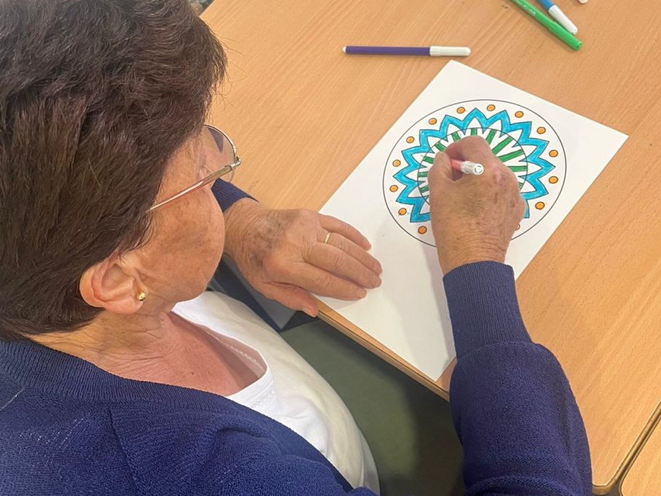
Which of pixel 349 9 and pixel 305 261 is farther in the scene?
pixel 349 9

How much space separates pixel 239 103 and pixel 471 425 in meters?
0.66

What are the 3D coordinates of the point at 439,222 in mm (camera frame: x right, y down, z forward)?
(145, -34, 781)

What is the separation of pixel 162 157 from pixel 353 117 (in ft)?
1.63

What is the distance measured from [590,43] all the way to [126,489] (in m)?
0.86

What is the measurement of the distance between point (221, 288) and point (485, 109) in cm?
58

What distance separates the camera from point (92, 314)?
0.57 meters

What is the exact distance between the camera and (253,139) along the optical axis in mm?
982

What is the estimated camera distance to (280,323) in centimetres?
110

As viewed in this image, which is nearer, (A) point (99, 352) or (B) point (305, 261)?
(A) point (99, 352)

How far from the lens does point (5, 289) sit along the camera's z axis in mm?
496

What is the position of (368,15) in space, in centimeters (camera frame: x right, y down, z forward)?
(7, -41, 104)

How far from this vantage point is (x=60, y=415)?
541 millimetres

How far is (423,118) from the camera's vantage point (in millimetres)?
907

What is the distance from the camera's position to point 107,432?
536mm

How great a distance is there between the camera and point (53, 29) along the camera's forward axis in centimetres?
44

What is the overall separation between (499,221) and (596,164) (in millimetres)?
170

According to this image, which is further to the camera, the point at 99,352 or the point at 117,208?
the point at 99,352

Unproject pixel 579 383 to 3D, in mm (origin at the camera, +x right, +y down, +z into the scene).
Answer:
(286, 156, 673)

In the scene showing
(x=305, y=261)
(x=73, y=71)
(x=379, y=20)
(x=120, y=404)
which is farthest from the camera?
(x=379, y=20)

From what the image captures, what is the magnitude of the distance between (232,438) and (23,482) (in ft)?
0.59

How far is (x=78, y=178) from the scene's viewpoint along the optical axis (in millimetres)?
446

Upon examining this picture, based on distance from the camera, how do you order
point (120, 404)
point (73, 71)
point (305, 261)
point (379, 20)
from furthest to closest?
point (379, 20)
point (305, 261)
point (120, 404)
point (73, 71)
